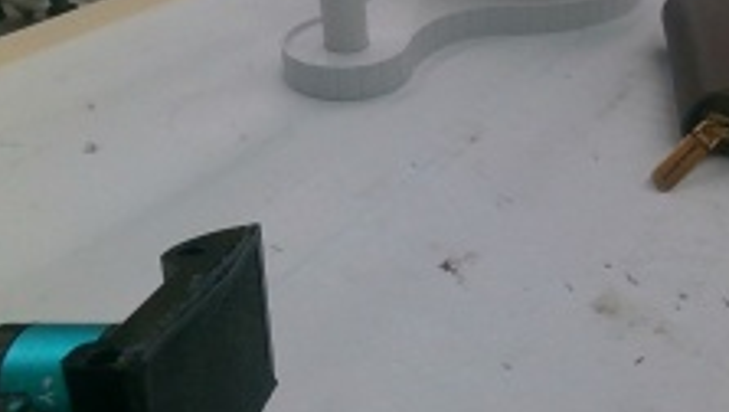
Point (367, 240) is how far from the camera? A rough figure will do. 10 inches
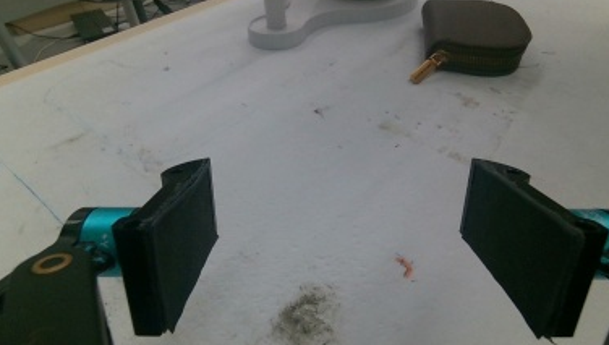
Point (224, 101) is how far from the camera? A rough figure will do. 11 inches
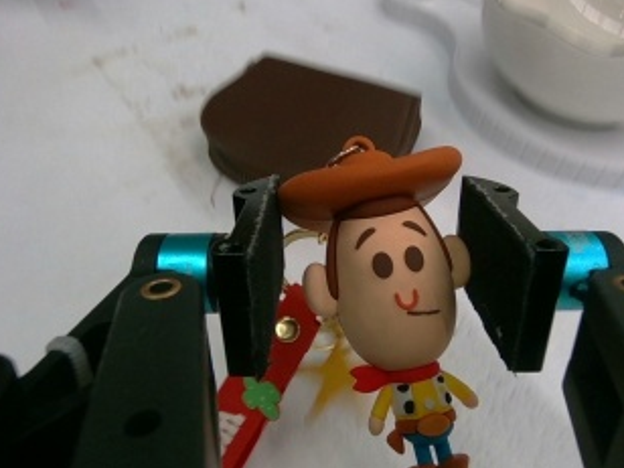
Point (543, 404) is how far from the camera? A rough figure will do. 6 inches
